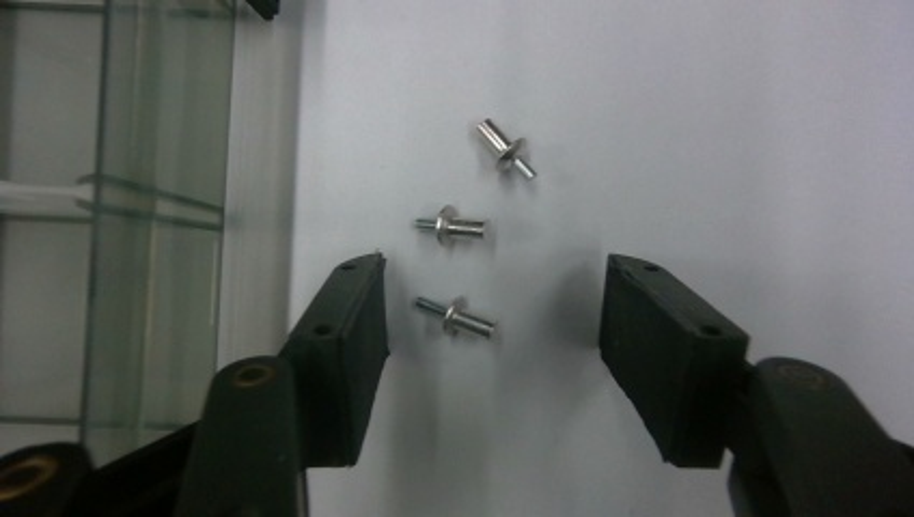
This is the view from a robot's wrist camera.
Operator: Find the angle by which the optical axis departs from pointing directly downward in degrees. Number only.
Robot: 1
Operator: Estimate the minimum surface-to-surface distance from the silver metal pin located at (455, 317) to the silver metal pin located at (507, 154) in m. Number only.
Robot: 0.03
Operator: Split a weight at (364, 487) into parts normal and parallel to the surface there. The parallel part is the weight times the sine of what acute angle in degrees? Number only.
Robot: 0
